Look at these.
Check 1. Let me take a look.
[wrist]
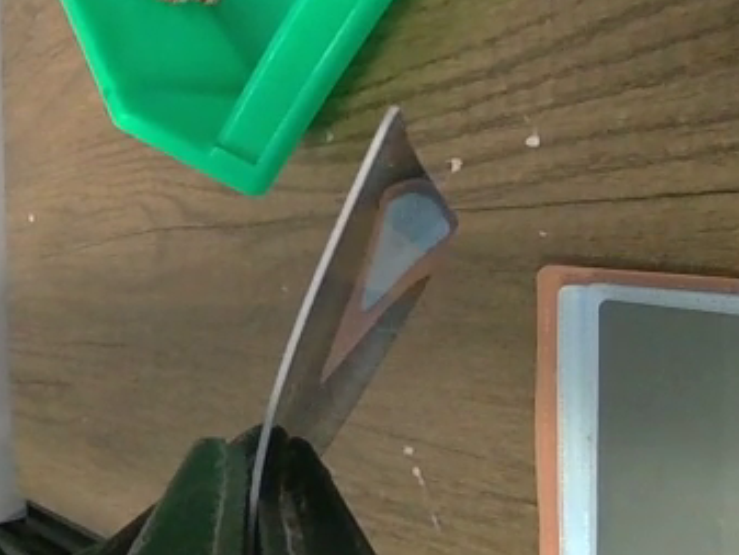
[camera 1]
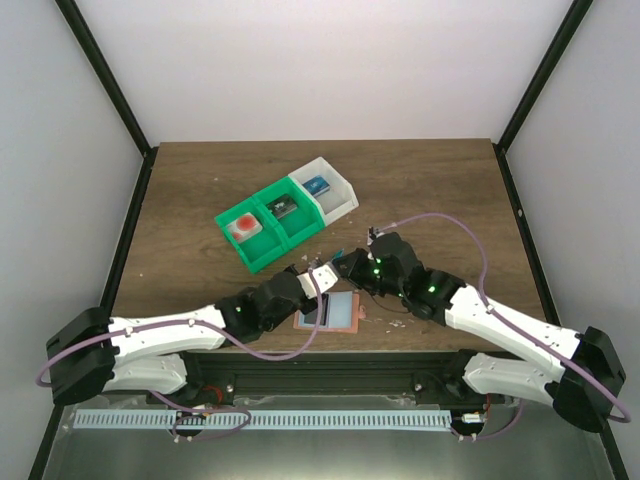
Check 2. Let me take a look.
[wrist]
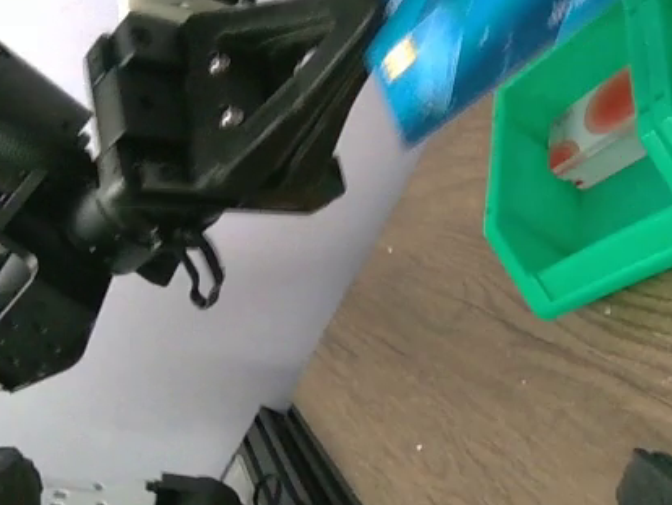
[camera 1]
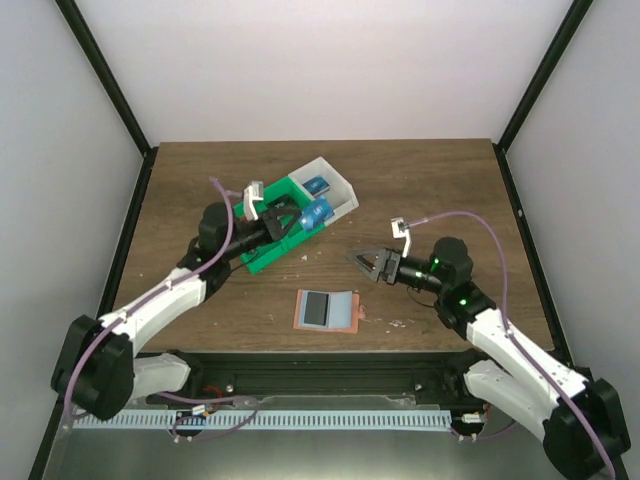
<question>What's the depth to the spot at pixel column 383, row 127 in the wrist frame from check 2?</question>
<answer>About 80.0 cm.</answer>
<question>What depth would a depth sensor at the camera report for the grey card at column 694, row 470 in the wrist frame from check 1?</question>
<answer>About 24.8 cm.</answer>
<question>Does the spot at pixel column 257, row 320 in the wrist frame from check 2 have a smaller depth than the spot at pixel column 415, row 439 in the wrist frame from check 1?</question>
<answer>No.</answer>
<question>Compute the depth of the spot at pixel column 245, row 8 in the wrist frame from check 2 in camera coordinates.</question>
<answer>About 22.3 cm.</answer>
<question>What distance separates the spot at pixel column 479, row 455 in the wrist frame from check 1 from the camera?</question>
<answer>About 31.5 cm.</answer>
